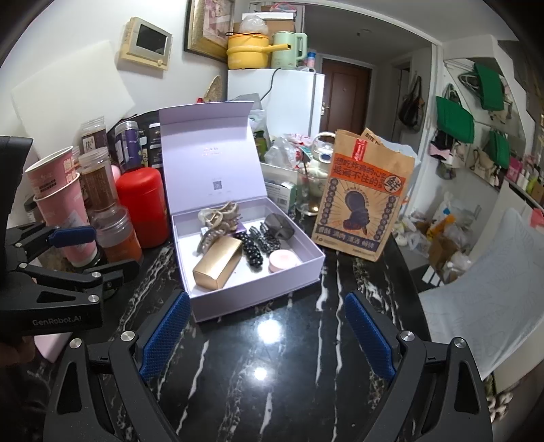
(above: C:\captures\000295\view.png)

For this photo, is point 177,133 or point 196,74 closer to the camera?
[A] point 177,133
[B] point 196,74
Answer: A
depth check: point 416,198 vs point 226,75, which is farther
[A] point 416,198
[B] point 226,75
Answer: A
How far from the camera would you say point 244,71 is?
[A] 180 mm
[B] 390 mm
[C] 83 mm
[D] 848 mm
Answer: D
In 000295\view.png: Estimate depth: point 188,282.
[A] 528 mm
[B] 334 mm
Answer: B
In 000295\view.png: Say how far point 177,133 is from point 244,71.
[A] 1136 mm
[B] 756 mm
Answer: B
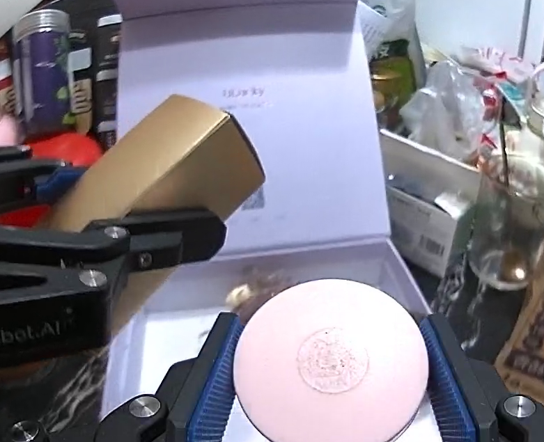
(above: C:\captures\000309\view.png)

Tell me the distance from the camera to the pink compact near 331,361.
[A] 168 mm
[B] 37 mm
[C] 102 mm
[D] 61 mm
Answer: C
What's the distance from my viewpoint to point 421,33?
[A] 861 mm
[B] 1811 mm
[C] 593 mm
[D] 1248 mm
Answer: A
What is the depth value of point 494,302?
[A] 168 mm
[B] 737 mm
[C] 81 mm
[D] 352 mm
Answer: D
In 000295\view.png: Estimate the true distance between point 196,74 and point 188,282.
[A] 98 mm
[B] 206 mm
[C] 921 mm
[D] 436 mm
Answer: C
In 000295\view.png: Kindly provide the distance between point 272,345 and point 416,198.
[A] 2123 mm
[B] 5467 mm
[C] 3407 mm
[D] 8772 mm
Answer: A
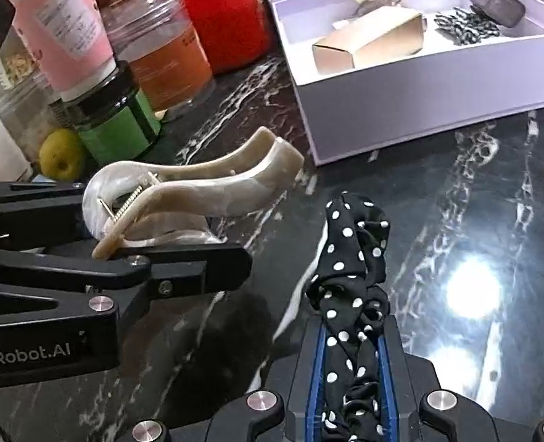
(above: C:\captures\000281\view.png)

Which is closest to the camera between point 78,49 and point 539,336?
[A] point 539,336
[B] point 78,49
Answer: A
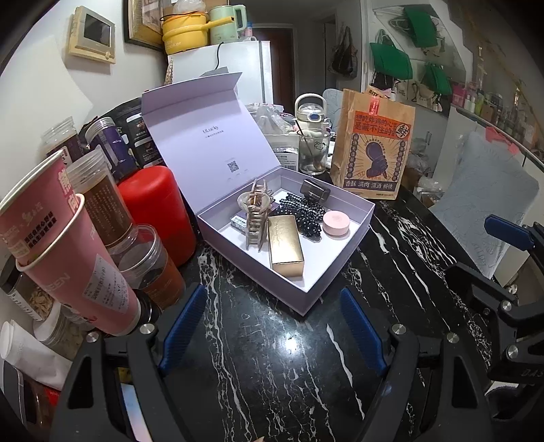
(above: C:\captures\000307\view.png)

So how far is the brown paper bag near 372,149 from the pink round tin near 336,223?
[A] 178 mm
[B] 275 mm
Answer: A
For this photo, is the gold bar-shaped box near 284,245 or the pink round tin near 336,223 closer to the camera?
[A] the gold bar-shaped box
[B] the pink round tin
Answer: A
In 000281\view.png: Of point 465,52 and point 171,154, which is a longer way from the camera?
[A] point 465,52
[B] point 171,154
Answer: B
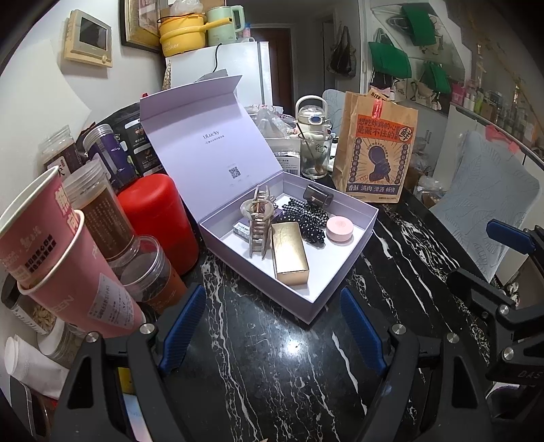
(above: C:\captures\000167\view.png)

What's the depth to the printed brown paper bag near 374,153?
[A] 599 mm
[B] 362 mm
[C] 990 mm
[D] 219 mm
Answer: B
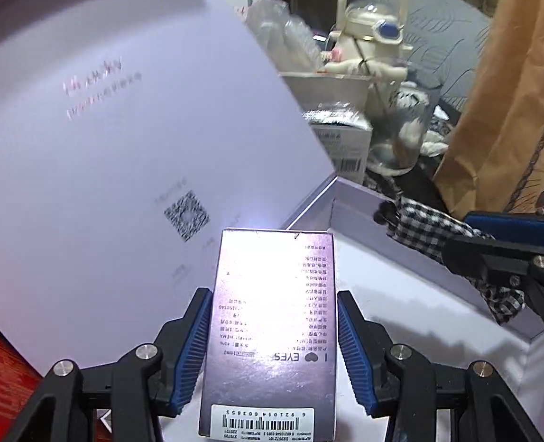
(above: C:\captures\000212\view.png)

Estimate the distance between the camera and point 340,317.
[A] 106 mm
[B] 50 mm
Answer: A
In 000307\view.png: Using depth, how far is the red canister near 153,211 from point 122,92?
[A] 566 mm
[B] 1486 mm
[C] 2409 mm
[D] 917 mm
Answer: A
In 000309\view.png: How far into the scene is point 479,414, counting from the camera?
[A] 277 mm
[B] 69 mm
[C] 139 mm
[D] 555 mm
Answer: B
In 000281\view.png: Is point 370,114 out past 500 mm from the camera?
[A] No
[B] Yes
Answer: A
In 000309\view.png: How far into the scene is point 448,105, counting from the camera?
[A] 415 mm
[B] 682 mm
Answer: A
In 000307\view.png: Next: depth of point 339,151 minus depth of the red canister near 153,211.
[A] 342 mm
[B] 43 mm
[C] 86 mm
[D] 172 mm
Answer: D
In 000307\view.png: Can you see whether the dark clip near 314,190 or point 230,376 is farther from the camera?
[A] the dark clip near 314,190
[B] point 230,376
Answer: A
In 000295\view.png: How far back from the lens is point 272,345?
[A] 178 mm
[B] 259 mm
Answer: B
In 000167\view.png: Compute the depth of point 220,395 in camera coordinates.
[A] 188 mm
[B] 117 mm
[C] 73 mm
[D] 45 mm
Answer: A
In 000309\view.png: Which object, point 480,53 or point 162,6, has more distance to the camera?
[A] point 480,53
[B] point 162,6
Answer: A
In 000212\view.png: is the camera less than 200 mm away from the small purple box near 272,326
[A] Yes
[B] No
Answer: A
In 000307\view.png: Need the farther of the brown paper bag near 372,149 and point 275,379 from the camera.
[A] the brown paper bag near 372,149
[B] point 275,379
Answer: A
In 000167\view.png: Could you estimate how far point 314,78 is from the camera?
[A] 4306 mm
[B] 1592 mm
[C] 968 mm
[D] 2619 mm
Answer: D
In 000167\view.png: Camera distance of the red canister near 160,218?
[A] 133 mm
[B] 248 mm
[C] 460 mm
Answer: B
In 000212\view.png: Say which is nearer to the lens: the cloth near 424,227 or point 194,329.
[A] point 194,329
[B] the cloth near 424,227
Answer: A
